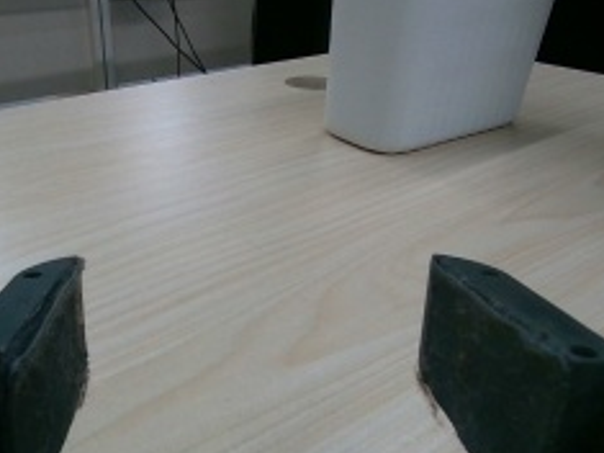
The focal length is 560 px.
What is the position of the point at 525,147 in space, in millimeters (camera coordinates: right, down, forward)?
(144, -51, 396)

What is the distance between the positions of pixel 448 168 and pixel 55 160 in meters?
0.24

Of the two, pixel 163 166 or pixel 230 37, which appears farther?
pixel 230 37

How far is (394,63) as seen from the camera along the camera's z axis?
13.29 inches

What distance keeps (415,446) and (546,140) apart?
0.994ft

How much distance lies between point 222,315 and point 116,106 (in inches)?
11.00

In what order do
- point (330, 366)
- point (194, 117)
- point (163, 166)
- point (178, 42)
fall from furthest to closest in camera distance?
point (178, 42)
point (194, 117)
point (163, 166)
point (330, 366)

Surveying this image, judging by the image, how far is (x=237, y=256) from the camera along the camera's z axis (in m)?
0.25

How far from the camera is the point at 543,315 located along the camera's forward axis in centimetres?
8.3

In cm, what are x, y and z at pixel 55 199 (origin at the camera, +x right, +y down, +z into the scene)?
(-13.2, -1.5, 28.3)

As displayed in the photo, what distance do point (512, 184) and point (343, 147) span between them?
103 mm

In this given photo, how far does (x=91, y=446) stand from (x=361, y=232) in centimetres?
16.6

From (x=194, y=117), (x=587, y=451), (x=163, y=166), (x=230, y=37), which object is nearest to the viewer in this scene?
(x=587, y=451)

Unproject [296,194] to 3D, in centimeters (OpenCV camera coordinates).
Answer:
(-0.4, -1.7, 30.9)

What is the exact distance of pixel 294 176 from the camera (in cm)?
33.0

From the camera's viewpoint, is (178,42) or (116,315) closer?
(116,315)

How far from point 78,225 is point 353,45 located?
0.20m

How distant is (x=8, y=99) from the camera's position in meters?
1.41

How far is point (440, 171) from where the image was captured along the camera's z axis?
0.35m

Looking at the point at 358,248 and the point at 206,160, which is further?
the point at 206,160

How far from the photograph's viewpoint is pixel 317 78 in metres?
0.53

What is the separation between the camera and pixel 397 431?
17.0 centimetres

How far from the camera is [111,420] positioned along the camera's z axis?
15.9cm
